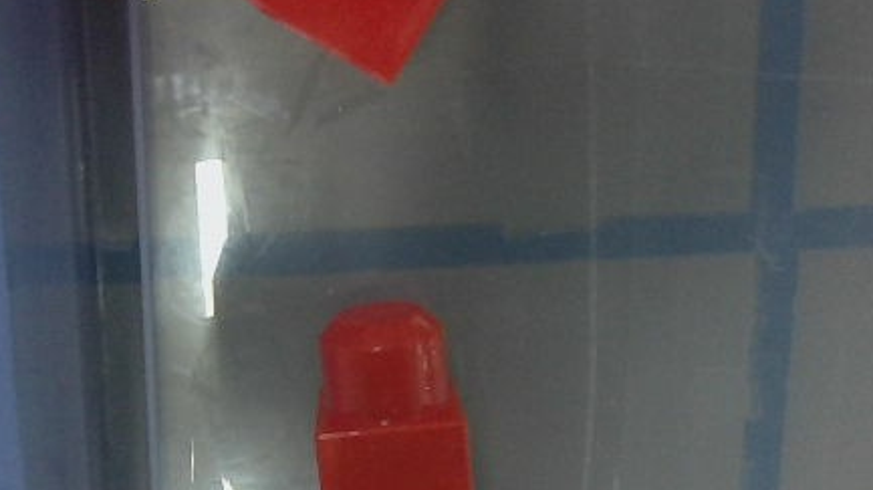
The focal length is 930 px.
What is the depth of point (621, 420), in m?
0.228
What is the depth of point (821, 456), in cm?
23.1
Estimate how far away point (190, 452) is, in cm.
22.8
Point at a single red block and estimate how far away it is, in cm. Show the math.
Position in the image: (398, 456)
Endpoints: (318, 456), (470, 442)
Apparent size = √((470 − 318)² + (456 − 442)²) = 153 px
True size ≈ 3.1 cm
Distance from the camera = focal length × true size / apparent size = 930 × 3.1 / 153 = 18.8 cm
